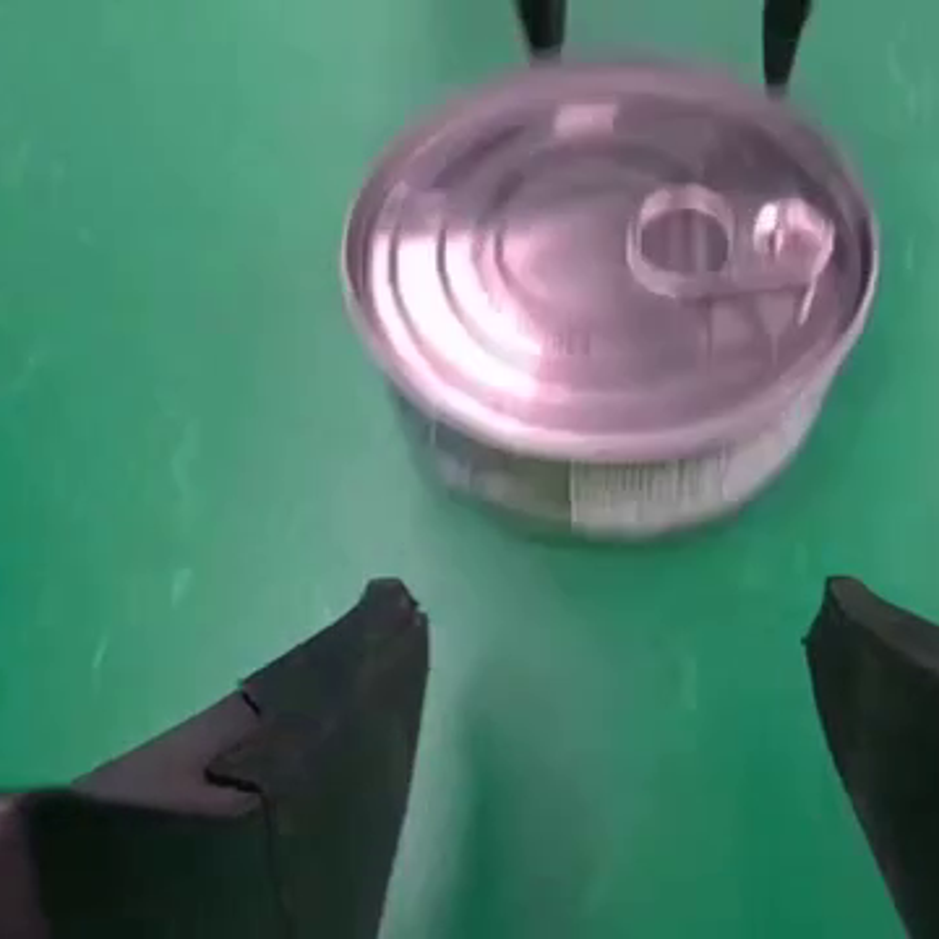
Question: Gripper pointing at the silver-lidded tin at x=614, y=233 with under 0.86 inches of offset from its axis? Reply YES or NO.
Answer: NO.

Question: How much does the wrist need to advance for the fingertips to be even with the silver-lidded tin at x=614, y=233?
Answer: 49 millimeters more.

